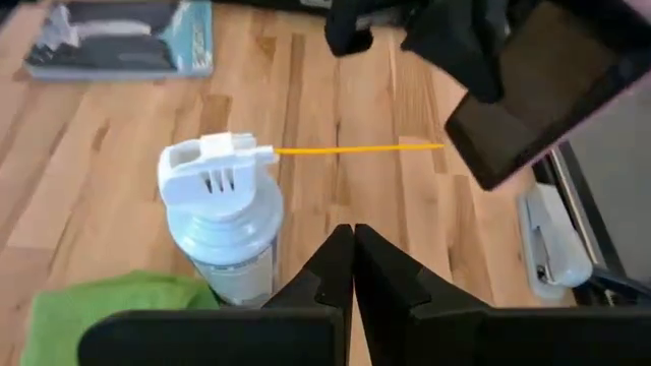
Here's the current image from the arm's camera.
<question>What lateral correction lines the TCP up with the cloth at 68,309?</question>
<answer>left: 22.3 centimeters</answer>
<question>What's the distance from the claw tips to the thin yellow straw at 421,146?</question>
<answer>about 35.0 centimeters</answer>
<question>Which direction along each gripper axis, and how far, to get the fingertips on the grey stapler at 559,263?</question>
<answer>right: 23.0 centimeters / down: 13.7 centimeters / forward: 18.5 centimeters</answer>
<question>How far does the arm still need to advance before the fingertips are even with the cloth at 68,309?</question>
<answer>about 12.3 centimeters</answer>
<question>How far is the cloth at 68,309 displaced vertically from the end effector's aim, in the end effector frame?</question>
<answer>down: 14.1 centimeters</answer>
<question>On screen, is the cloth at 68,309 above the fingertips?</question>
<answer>no</answer>
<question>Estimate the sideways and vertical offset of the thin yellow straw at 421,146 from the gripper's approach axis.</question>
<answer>right: 12.0 centimeters / down: 5.3 centimeters</answer>
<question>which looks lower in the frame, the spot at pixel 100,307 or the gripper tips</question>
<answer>the spot at pixel 100,307</answer>
